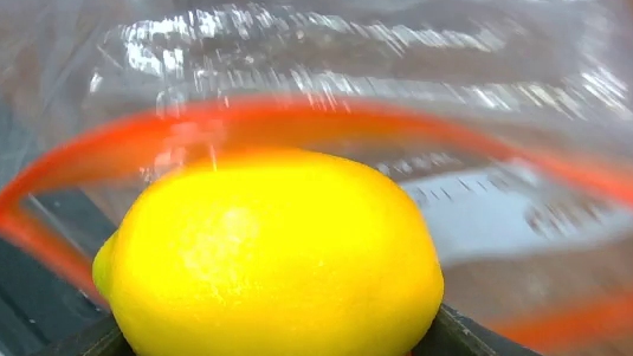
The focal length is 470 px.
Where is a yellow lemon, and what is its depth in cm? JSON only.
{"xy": [269, 273], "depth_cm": 9.2}
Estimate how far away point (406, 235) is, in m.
0.104
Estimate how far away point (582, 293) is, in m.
0.228
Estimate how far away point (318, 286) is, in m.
0.093
